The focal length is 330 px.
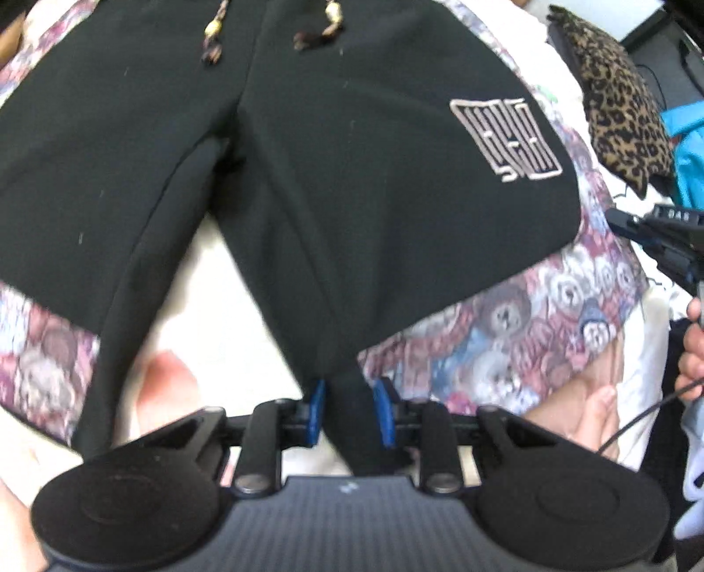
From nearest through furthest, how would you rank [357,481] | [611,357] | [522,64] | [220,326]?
[357,481] → [220,326] → [611,357] → [522,64]

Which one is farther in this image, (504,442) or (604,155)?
(604,155)

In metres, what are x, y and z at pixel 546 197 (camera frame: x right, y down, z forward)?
(0.129, -0.075, 0.176)

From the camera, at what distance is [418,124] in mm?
160

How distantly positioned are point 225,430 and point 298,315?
6.8cm

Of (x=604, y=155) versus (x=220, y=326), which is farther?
(x=604, y=155)

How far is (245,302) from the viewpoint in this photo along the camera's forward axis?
0.144m

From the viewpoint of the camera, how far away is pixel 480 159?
6.61 inches

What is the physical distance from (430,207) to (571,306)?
10.6cm

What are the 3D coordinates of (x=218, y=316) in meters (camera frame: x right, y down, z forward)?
(-0.059, 0.002, 0.142)

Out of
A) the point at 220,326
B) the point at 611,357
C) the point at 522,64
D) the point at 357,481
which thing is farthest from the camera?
the point at 522,64

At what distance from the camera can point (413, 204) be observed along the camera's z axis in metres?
0.157

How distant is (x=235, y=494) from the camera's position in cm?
5.7

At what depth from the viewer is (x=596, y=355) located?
16.7 cm

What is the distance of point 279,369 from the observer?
0.474 ft

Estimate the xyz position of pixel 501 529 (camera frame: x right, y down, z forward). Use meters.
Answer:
(0.027, 0.038, 0.044)

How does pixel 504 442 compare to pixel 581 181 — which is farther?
pixel 581 181

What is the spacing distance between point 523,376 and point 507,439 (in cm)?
9.1

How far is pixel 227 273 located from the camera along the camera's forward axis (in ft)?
0.469

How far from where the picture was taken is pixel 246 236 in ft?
0.467

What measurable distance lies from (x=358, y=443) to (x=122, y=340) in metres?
0.120

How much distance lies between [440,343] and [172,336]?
127 millimetres

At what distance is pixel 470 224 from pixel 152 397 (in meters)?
0.184
